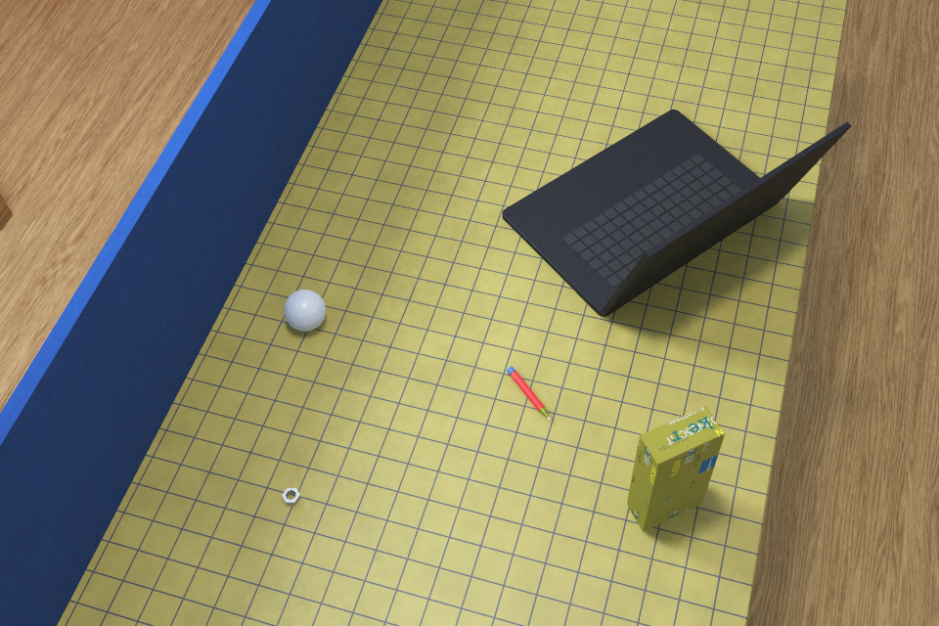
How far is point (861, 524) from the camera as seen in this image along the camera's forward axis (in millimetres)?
2081

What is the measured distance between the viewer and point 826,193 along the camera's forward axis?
8.378 feet

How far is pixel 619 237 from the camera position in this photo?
5.072 feet

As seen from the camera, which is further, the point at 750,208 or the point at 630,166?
the point at 630,166

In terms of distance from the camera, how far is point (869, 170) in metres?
2.588

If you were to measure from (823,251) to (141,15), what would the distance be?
6.368 feet

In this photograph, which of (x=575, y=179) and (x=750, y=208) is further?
(x=575, y=179)

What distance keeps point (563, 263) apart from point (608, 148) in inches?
9.14

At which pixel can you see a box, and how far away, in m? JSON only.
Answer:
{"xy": [674, 468], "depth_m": 1.186}

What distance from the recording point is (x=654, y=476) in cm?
118.2

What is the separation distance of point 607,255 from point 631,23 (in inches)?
19.94

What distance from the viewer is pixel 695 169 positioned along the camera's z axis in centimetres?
161.3

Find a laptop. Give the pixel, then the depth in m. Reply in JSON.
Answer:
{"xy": [648, 207], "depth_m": 1.575}

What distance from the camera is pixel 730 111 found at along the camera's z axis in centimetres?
169.6

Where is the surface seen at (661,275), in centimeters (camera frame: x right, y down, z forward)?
(26.3, -5.2, 148.0)

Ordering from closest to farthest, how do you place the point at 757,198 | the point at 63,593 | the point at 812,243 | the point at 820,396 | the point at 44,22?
the point at 63,593 < the point at 757,198 < the point at 820,396 < the point at 812,243 < the point at 44,22

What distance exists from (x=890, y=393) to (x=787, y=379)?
20.8cm

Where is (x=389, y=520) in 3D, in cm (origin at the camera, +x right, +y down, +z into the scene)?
(-9.8, 25.5, 132.6)

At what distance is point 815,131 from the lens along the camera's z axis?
1664mm
